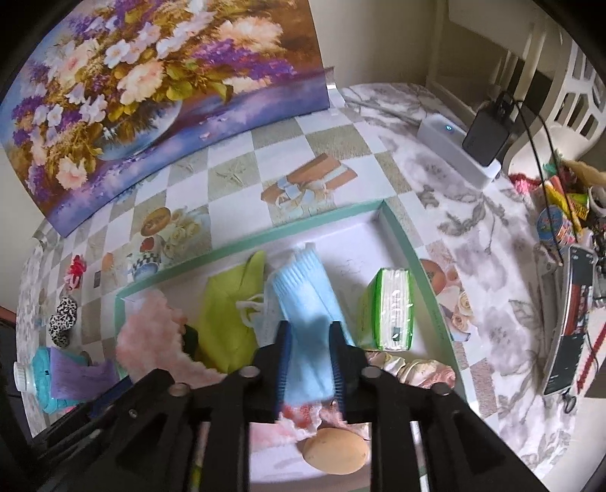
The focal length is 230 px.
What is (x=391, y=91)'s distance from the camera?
29.6 cm

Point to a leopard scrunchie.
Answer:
[63, 322]

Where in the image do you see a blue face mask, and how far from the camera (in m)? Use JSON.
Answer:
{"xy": [307, 314], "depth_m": 0.133}

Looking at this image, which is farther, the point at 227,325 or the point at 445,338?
the point at 227,325

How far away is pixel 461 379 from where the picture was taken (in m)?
0.13

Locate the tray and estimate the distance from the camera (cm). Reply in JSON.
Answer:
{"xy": [413, 257], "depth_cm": 17.2}

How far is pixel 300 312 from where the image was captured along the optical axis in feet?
0.43

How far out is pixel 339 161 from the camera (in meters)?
0.24

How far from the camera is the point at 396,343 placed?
0.12 metres

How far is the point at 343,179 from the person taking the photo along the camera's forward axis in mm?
234

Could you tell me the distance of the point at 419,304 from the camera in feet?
0.57

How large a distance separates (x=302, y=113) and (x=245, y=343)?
30.3cm

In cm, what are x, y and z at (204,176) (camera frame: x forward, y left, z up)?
(26.2, 13.2, 11.6)

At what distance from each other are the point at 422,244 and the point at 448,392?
0.17m

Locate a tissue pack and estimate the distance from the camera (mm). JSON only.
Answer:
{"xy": [390, 310], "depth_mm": 122}

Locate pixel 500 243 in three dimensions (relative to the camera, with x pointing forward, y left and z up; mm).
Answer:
(190, -212, 25)

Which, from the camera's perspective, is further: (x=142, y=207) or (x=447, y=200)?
(x=142, y=207)

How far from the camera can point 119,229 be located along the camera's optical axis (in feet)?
0.85

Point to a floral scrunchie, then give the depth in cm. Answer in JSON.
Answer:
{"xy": [413, 371], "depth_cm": 13.9}

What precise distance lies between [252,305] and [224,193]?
14.0 centimetres

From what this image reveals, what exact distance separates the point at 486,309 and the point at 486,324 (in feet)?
0.05

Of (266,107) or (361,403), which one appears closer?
(361,403)

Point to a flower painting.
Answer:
(152, 87)
